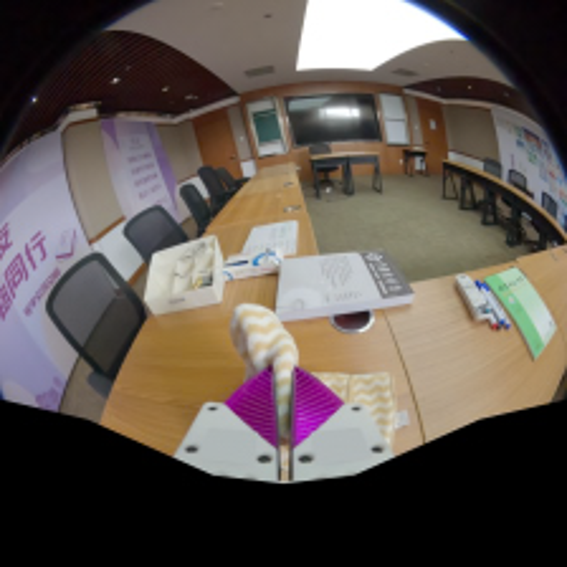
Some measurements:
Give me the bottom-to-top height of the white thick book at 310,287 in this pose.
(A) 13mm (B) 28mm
(B)
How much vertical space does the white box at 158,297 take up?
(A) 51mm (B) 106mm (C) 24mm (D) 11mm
(B)
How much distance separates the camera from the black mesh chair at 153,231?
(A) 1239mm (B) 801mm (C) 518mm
(A)
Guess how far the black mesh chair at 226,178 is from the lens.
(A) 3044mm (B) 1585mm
(A)
